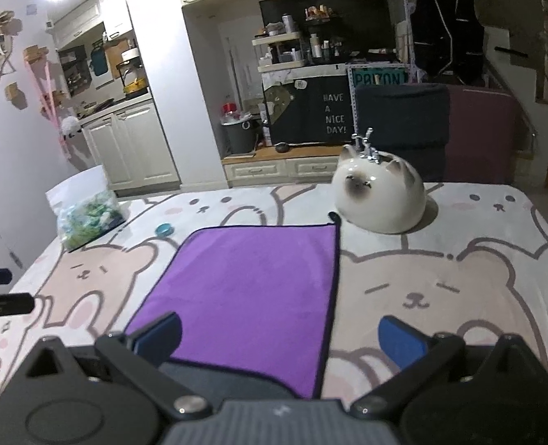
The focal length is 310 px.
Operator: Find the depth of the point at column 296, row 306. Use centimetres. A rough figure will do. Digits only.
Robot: 39
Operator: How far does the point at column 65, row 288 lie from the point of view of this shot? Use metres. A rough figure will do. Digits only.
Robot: 0.52
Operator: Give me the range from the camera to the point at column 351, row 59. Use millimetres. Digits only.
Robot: 1909
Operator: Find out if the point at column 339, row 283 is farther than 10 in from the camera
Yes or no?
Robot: yes
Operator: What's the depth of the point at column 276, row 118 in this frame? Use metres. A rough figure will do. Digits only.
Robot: 2.17
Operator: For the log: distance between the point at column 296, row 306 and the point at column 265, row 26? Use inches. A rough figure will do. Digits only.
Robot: 83
